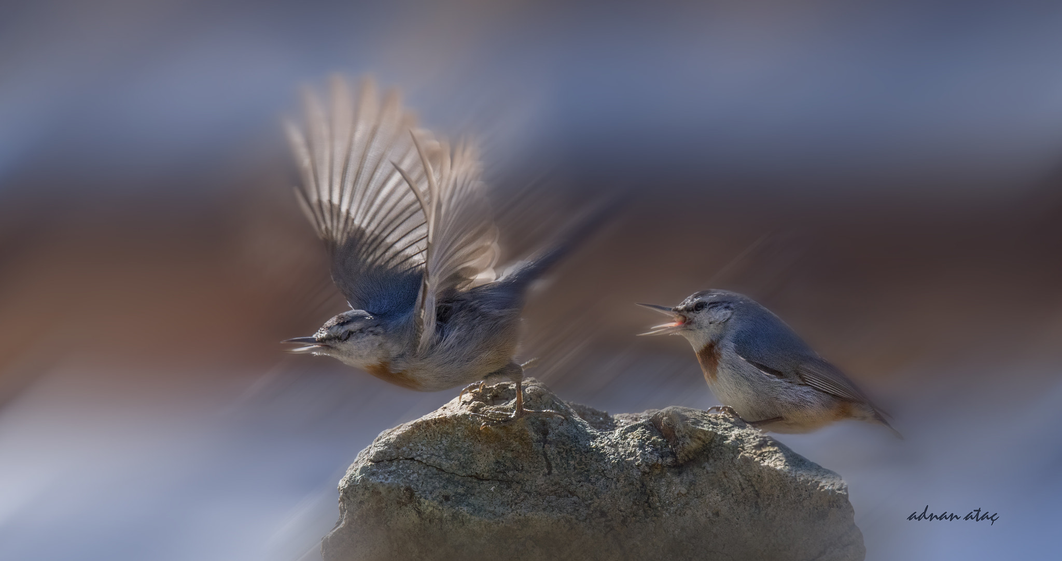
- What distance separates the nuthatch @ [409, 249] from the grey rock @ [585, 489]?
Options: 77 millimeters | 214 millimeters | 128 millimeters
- 128 millimeters
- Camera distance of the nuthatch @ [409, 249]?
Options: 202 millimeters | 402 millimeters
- 402 millimeters
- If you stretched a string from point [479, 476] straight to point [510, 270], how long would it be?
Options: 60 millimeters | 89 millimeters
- 89 millimeters
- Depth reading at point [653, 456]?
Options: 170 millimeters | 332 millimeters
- 332 millimeters
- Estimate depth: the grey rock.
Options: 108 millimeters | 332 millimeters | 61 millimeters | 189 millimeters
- 332 millimeters
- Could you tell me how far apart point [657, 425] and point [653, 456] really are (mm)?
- 13 millimeters
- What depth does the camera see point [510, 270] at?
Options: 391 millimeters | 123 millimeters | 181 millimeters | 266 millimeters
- 391 millimeters
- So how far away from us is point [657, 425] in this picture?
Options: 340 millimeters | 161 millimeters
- 340 millimeters
